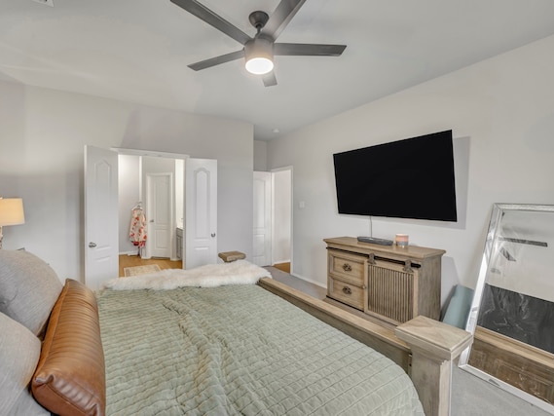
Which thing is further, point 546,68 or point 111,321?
point 546,68

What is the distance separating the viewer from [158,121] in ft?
11.9

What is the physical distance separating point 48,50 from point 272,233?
4.24 meters

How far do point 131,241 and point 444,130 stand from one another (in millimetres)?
6213

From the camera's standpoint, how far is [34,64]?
96.1 inches

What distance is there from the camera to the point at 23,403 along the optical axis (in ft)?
2.02

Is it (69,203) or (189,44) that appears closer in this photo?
(189,44)

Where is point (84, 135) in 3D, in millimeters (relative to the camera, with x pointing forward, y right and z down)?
(3177, -2391, -894)

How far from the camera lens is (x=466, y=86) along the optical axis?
2.68 m

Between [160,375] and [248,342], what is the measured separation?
39cm

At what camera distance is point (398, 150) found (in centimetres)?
304

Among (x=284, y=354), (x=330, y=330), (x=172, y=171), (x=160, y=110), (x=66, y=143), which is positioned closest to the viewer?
(x=284, y=354)

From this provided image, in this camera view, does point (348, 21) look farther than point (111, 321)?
Yes

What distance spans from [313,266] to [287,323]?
3.08 metres

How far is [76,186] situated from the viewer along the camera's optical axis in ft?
10.2

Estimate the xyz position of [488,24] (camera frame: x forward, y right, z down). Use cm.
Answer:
(205, 156, -136)

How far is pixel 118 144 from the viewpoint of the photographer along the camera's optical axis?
11.1ft

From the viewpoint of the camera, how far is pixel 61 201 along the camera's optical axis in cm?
304

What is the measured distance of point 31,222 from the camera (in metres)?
2.90

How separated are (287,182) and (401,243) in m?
3.06

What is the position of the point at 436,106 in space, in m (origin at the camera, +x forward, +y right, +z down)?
(2.91, 1.69, -1.07)

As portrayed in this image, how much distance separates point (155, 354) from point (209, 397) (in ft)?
1.27

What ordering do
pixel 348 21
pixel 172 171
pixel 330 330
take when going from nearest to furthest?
pixel 330 330
pixel 348 21
pixel 172 171
